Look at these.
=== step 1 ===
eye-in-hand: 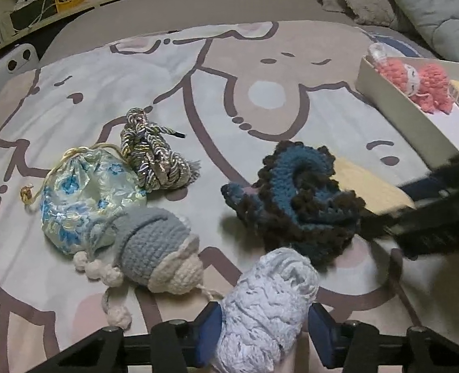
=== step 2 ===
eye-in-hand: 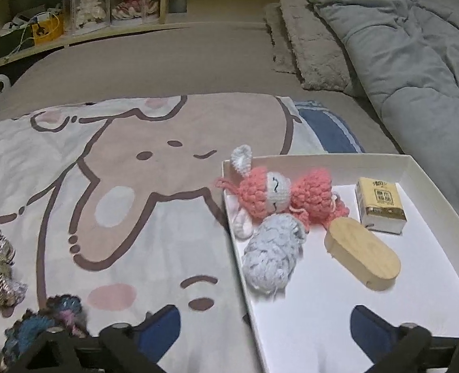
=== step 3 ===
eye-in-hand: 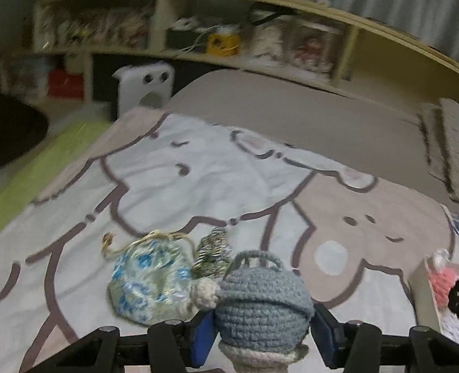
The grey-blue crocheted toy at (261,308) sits 11.4 cm from the camera.
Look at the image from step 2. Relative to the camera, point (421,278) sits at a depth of 27.1 cm.
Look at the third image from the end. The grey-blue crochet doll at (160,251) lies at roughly 16.2 cm from the camera.
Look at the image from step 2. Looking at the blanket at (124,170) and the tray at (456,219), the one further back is the blanket.
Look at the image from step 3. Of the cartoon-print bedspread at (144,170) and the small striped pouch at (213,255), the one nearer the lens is the small striped pouch.
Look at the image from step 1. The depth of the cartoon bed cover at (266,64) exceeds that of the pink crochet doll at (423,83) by 7.8 cm.
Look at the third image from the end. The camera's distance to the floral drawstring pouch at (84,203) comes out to 20.6 cm.
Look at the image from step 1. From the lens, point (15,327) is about 15.3 cm away.
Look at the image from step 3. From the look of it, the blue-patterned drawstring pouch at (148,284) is 26.8 cm from the camera.
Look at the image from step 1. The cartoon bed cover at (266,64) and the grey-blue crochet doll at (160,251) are 32.2 cm apart.
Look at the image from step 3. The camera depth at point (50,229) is 31.5 cm.
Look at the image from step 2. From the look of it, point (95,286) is 25.7 cm from the camera.
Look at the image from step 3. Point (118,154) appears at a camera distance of 46.6 cm.
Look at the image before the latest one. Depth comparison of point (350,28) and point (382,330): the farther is point (350,28).
